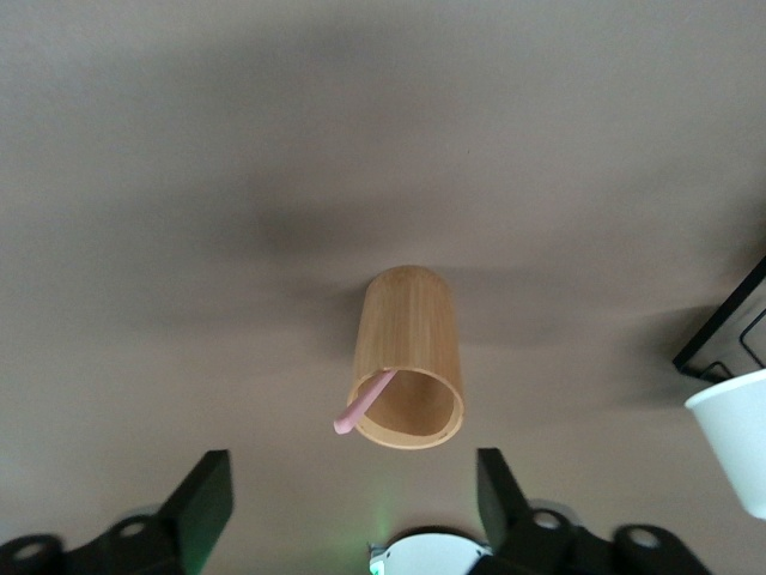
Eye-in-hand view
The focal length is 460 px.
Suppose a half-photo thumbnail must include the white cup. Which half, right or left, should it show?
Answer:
right
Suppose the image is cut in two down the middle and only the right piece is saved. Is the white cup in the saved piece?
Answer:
yes
